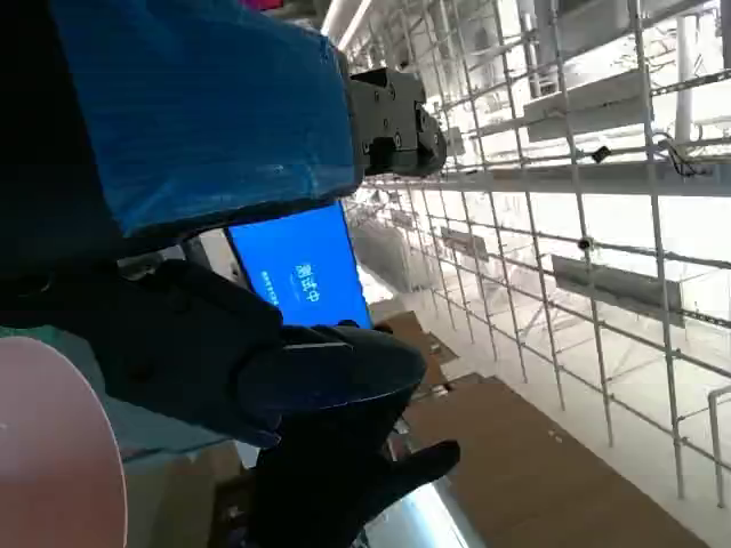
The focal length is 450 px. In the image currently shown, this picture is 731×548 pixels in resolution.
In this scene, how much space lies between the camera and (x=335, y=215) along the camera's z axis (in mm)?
1326

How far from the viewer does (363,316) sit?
1521 millimetres

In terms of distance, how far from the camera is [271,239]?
1297mm

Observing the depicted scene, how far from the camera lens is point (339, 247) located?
1.38 metres

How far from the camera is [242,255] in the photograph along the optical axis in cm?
129.3

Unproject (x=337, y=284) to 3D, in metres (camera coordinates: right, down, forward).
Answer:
(-0.085, 0.025, 1.433)

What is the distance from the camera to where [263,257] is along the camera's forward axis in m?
1.31

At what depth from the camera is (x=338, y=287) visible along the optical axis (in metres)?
1.44

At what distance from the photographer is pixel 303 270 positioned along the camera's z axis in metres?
1.37

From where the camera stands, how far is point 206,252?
1.28 metres
